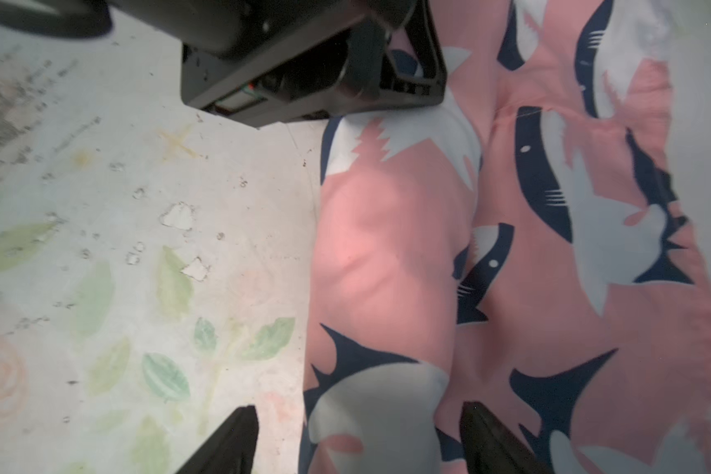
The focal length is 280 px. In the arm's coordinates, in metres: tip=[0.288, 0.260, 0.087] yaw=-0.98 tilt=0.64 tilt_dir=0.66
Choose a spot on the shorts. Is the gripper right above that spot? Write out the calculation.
Shorts: at (551, 299)
Spot straight below the gripper: (350, 402)
Offset right in the image ≈ 0.107 m
Offset up in the image ≈ 0.037 m
Image right, in the arm's axes = (cos(yaw), sin(yaw)) = (cos(-0.98), sin(-0.98)) = (0.557, -0.830)
Image up, in the arm's axes = (-sin(yaw), cos(yaw)) = (0.830, 0.557)
Move = offset right × image right + offset up × image up = 0.107 × (0.557, -0.830) + 0.037 × (0.830, 0.557) = (0.090, -0.068) m
New position = tip + move = (0.288, 0.260) + (0.090, -0.068) = (0.378, 0.192) m
Length of the move = √(0.090² + (-0.068)²) = 0.113 m
Lined up (within 0.02 m)? 0.113 ≥ 0.02, so no
